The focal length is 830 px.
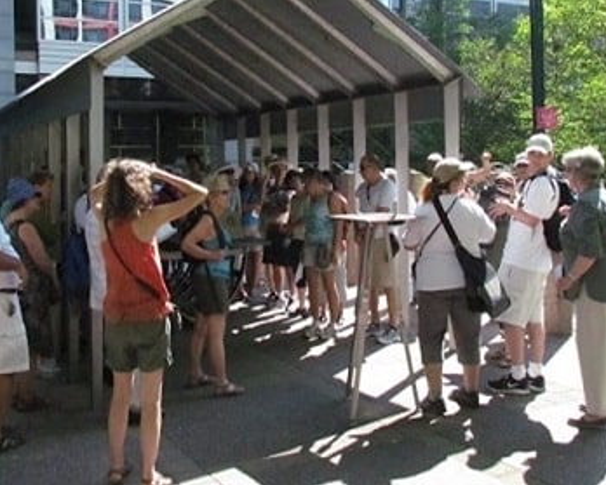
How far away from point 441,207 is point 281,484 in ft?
6.84

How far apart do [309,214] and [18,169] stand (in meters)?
6.22

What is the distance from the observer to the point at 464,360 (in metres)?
5.74

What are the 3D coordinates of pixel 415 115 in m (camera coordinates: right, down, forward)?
(1.10, -1.25, 8.09)

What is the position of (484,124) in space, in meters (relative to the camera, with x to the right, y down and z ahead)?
(4.90, -3.20, 22.35)

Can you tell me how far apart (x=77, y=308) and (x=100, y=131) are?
5.19 feet

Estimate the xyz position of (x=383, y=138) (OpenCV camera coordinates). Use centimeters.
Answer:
(250, -323, 2556)

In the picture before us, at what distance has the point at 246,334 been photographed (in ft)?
27.3

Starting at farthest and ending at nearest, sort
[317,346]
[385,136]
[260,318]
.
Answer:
[385,136], [260,318], [317,346]

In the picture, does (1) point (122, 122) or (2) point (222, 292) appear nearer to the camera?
(2) point (222, 292)

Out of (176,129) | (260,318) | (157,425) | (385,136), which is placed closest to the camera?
(157,425)

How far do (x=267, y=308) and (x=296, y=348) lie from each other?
207 centimetres

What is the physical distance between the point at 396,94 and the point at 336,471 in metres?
4.47

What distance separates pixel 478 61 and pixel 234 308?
16.0 meters

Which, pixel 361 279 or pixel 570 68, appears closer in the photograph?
pixel 361 279

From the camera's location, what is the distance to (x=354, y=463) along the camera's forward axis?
4821mm

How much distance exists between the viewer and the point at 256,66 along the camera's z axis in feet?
30.9

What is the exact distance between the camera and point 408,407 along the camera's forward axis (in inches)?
229

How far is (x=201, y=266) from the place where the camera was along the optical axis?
233 inches

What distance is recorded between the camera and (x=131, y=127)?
30.1m

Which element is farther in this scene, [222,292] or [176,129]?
[176,129]

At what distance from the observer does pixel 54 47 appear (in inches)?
1143
